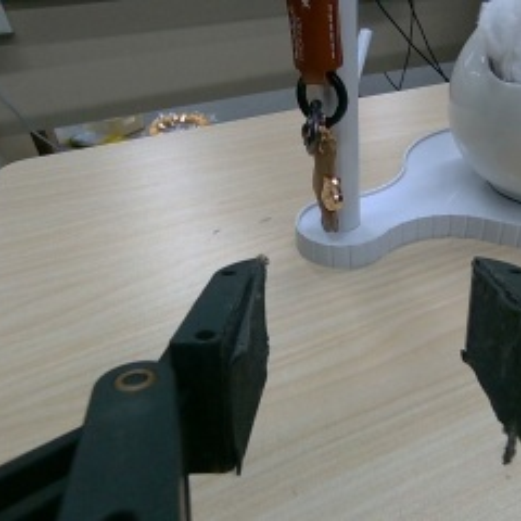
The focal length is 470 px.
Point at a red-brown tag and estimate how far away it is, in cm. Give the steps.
Location: (313, 37)
Endpoints: (292, 43), (340, 39)
Size in pixels = √((340 - 292)² + (43 - 39)²) = 48 px
Physical size ≈ 2.2 cm
Distance = focal length · physical size / size in pixels = 470 · 2.2 / 48 = 21.5 cm
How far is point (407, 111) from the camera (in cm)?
47.7
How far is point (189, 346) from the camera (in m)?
0.070
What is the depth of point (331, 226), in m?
0.272
